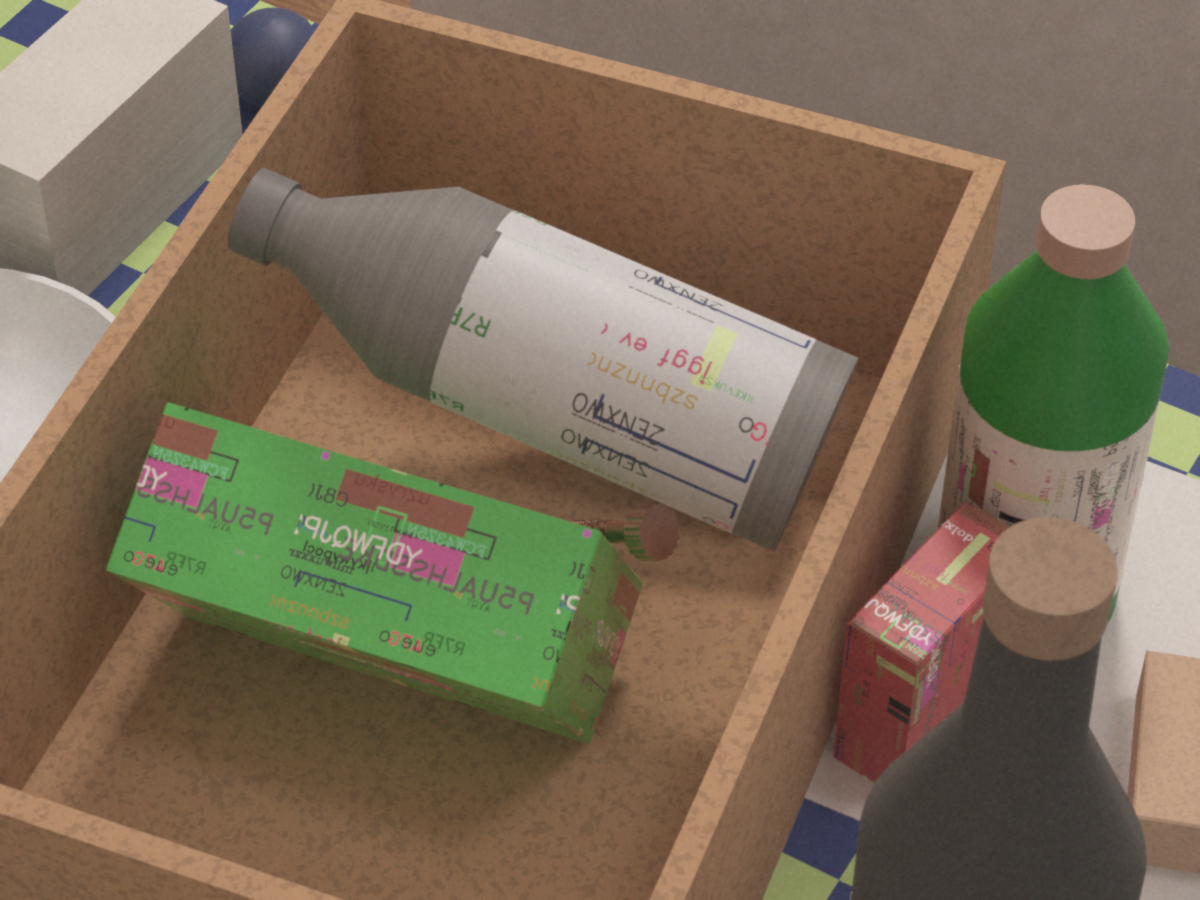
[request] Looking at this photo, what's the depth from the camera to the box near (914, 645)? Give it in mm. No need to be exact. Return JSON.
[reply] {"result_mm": 968}
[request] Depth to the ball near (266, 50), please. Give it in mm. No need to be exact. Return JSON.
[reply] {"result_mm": 1225}
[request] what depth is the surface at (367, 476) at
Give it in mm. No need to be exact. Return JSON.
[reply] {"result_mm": 979}
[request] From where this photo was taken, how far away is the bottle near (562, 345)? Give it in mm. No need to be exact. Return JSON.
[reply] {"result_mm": 948}
